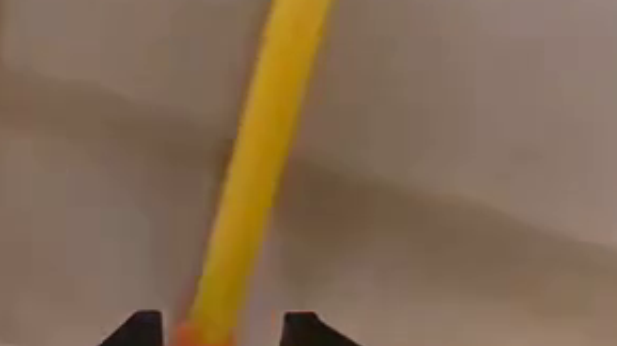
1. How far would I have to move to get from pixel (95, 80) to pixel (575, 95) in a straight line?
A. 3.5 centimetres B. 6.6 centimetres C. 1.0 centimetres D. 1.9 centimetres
B
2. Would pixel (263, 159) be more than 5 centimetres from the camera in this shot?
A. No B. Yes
B
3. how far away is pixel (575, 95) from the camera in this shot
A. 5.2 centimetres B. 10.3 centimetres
B
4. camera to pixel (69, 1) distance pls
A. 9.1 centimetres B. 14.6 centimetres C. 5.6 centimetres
A
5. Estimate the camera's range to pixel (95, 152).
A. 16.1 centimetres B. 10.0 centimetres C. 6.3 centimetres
B
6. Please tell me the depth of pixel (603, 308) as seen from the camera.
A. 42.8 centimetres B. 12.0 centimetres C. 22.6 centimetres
B
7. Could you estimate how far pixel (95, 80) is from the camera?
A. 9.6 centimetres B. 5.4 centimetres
A
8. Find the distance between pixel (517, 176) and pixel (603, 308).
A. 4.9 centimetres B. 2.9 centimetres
B
